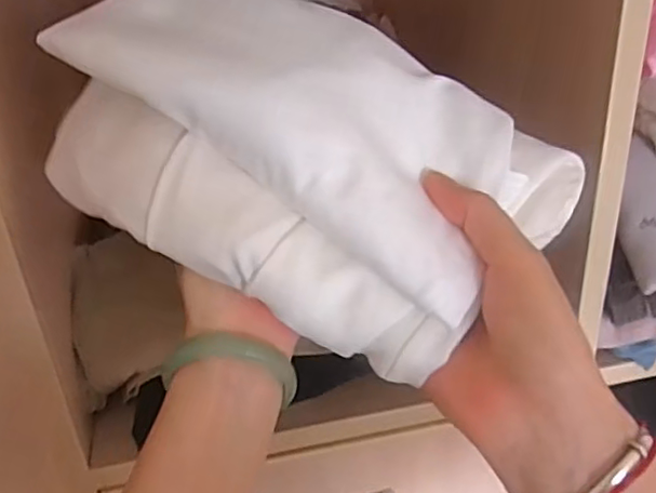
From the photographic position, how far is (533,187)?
1.052 feet

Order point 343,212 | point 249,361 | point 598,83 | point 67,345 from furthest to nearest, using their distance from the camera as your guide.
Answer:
point 67,345 → point 598,83 → point 249,361 → point 343,212

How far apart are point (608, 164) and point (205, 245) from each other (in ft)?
0.865

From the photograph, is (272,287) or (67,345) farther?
(67,345)

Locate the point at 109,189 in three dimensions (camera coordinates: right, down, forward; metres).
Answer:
(-0.110, -0.029, 0.324)

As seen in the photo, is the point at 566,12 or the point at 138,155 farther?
the point at 566,12

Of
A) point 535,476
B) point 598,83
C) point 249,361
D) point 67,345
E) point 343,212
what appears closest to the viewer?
point 535,476

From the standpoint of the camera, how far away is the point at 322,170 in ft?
0.943

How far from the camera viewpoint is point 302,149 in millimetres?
289

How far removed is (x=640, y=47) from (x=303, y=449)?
1.111ft

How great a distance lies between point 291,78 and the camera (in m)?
0.300

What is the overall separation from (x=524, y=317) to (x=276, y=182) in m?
0.122

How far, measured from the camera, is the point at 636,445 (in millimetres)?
248

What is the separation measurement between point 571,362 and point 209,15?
23.8cm

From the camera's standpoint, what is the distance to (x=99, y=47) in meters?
0.310

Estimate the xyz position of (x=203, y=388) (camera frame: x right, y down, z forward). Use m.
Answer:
(-0.059, 0.067, 0.306)

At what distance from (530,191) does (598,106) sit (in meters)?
0.115

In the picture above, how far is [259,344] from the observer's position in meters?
0.322

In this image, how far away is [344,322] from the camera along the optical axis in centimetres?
29.1

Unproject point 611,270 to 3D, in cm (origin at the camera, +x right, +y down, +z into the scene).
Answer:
(19.5, 1.7, 45.5)

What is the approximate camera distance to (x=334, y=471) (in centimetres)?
48.6

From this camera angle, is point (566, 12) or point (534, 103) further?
point (534, 103)

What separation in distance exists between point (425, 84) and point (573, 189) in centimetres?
9.7
